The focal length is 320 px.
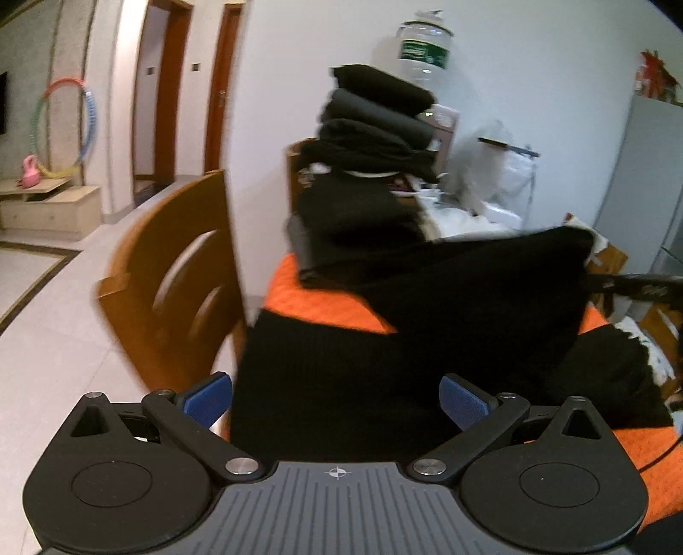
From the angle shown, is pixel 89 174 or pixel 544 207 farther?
pixel 89 174

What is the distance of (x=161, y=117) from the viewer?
8.791ft

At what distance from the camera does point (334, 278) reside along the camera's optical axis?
1.532 ft

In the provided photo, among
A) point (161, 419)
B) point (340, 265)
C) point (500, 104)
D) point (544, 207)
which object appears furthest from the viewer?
point (544, 207)

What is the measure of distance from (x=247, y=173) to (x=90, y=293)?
3.785 feet

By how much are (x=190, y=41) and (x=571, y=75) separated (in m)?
3.373

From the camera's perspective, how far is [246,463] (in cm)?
6.0

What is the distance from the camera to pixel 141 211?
2.358m

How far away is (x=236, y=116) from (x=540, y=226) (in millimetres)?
1486

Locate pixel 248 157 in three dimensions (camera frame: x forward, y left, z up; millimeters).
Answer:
(1186, 369, 567)

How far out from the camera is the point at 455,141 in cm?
112.7

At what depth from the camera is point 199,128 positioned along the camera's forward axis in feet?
9.313

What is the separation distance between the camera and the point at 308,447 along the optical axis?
0.865 ft

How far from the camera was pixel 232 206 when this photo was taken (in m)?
1.299

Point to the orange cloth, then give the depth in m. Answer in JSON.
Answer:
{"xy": [325, 305], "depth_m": 0.452}

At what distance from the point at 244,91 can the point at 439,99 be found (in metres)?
0.770

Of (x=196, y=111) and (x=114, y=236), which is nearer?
(x=114, y=236)

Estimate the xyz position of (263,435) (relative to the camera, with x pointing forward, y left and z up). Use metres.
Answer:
(0.258, 0.066, -0.122)

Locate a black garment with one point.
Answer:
(427,333)
